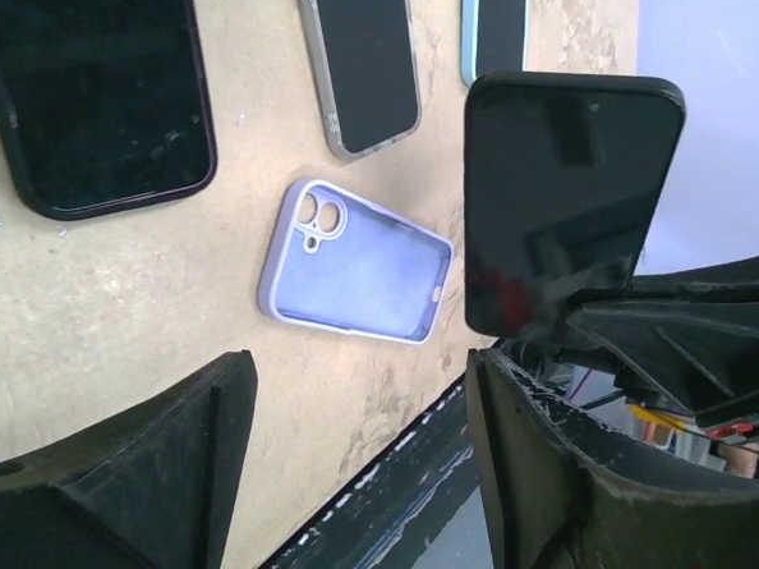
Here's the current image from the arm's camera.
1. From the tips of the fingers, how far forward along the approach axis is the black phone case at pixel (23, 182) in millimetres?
Close to 60 millimeters.
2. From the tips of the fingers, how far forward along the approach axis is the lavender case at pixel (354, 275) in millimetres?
Close to 137 millimeters.
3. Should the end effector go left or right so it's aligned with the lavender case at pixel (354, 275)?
Left, as far as I can tell.
